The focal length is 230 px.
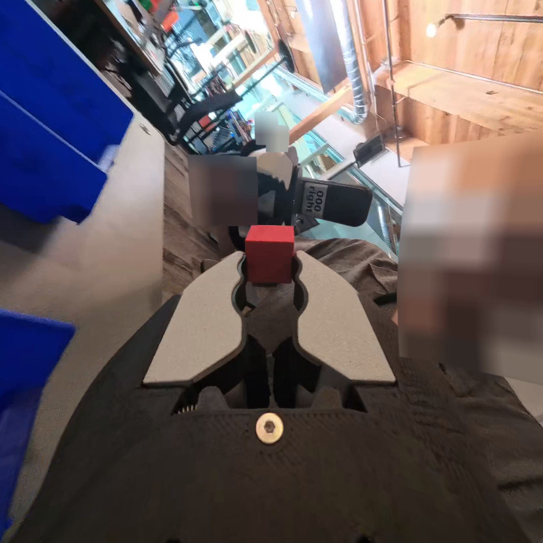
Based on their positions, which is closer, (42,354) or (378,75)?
(42,354)

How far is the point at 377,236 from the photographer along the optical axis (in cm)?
426.1

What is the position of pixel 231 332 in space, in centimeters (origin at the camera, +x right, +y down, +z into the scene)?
(-1.3, 2.1, 7.7)

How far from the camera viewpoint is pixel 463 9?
232.7 centimetres

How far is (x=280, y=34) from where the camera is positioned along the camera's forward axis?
4693 mm

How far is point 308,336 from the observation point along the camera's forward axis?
0.248ft

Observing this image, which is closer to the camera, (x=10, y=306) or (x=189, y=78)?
(x=10, y=306)

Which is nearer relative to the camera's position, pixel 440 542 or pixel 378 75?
pixel 440 542

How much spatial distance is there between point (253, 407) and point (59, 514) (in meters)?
0.316

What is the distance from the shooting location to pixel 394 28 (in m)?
3.135

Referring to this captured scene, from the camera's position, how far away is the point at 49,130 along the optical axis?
182 millimetres

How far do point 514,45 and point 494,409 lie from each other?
142.38 inches

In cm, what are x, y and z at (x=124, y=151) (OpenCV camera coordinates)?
(-30.2, -24.7, 46.9)

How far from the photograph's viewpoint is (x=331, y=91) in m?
4.160

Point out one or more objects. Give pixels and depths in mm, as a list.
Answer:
- desk (97, 264): 274 mm

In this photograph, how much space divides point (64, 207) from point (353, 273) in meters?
0.407

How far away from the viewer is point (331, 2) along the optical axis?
2.759 m

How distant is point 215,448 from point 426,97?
4062 millimetres
